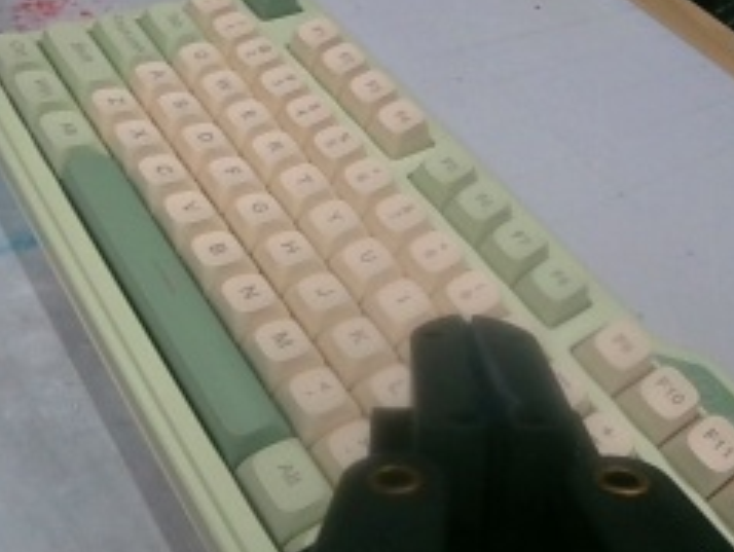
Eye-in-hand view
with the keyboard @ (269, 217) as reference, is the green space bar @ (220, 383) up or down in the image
down
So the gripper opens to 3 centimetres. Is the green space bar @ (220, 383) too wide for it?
No.
